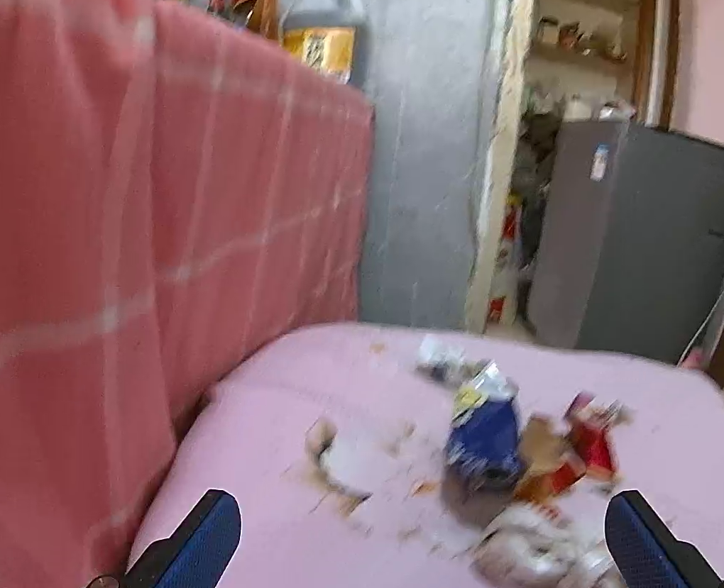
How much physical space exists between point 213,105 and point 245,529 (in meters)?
0.21

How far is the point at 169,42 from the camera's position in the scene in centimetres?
14.0

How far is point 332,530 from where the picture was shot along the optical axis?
0.595 ft

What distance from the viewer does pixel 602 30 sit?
5.249 feet

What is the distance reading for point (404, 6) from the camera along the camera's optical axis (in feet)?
2.10

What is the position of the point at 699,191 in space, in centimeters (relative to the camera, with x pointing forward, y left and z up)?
(95.9, -94.5, 34.8)

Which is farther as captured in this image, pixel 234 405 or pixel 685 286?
pixel 685 286

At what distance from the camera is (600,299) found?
1.11m

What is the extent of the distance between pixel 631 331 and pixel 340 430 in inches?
47.35

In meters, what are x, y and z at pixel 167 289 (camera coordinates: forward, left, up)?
(0.213, 0.102, 0.006)

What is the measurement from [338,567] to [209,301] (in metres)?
0.18

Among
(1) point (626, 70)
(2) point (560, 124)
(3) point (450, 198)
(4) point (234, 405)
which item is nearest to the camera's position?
(4) point (234, 405)

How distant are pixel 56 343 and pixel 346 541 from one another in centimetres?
14.9

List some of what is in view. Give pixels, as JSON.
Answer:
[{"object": "wrappers", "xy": [507, 451]}]

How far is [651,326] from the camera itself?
1.11 metres

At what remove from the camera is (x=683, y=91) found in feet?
4.37

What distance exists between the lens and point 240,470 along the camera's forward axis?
0.710 feet

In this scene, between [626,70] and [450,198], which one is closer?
[450,198]
